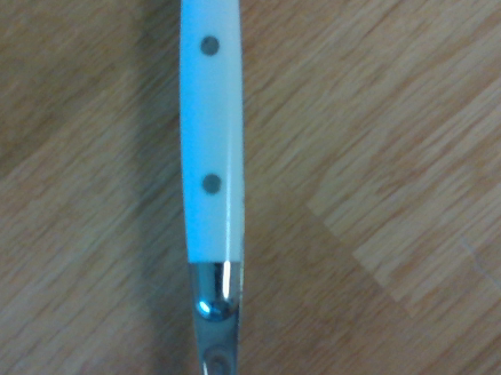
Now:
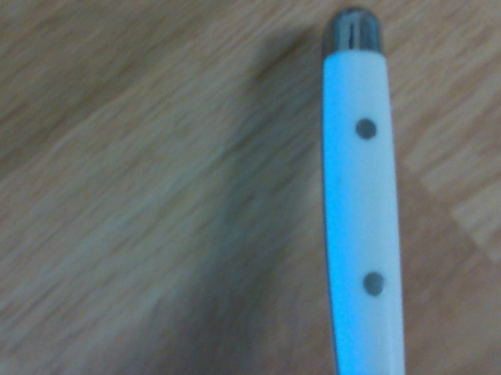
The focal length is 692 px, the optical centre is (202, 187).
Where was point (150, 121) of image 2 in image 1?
[66, 180]
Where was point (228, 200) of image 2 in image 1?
[145, 251]
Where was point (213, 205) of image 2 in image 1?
[131, 256]
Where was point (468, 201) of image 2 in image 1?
[369, 239]
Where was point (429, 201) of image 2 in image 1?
[333, 241]
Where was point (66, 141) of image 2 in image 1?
out of view
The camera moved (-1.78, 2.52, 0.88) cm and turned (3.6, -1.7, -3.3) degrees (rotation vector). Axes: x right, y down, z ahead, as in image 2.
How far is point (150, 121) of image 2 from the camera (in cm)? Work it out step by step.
Match in image 1: (66, 180)
Lens distortion: small
With the camera's turn undone = (66, 180) rotated by (-3.6, 1.7, 3.3) degrees = (86, 216)
Shift in y = 216 - 121 = 95 px
Pixels from centre = 216 - 187 = 29 px
Depth = (focal length * move down - pixels from centre * move ahead) / shift = (692 * 2.52 - 29 * 0.88) / 95 = (1743.84 - 25.52) / 95 = 1718.32 / 95 = 18.1 cm
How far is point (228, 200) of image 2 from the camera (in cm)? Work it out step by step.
Match in image 1: (145, 251)
Lens distortion: small
With the camera's turn undone = (145, 251) rotated by (-3.6, 1.7, 3.3) degrees = (160, 292)
Shift in y = 292 - 200 = 92 px
Pixels from centre = 292 - 187 = 105 px
Depth = (focal length * move down - pixels from centre * move ahead) / shift = (692 * 2.52 - 105 * 0.88) / 92 = (1743.84 - 92.4) / 92 = 1651.44 / 92 = 18.0 cm
